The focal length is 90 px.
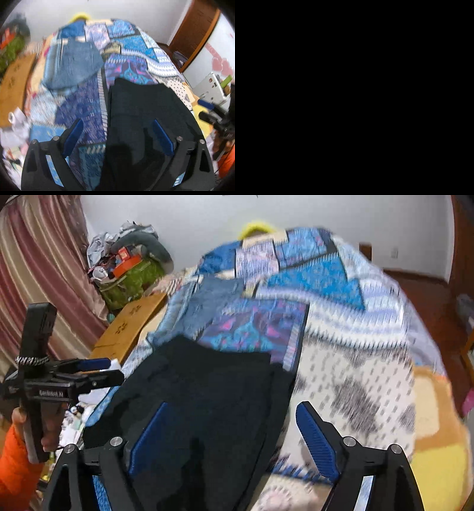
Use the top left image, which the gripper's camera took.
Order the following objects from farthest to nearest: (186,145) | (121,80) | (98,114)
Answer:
(121,80), (98,114), (186,145)

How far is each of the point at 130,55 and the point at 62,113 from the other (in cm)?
33.2

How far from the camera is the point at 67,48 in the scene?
14.71 inches

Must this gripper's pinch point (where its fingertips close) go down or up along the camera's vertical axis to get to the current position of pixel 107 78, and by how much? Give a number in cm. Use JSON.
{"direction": "up", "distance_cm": 8.4}

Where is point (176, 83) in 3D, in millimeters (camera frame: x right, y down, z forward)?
(307, -58, 400)

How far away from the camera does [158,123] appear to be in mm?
97

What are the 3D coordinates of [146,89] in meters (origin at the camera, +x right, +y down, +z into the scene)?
(0.073, -0.014, 0.223)

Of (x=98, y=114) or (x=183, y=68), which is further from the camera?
(x=183, y=68)

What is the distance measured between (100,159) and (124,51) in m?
0.388

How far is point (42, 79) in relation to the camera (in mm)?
282

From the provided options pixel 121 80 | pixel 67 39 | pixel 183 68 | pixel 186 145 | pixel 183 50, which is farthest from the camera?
pixel 183 50

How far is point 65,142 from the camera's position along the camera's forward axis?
0.202 ft

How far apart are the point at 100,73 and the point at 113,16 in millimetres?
1411

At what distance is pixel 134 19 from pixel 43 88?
170.7cm

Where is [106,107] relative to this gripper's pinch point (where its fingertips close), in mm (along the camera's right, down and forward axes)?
(-26, -5, 75)

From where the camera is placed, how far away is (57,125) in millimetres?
210

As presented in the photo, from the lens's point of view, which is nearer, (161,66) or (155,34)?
(161,66)

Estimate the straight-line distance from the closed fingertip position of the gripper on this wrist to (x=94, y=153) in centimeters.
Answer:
9.2

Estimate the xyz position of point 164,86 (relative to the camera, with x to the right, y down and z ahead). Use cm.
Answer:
(13.6, -2.3, 23.9)

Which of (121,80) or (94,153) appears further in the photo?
(121,80)

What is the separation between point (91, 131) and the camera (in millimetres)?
176

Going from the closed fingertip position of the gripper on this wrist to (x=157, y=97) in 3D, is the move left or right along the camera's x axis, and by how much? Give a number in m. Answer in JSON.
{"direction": "right", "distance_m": 0.099}

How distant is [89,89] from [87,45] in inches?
13.10

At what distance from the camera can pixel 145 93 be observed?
0.700 ft

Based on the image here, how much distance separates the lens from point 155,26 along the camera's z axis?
138.6 cm

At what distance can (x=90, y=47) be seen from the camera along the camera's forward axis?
0.430m

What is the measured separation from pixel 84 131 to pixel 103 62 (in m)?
0.294
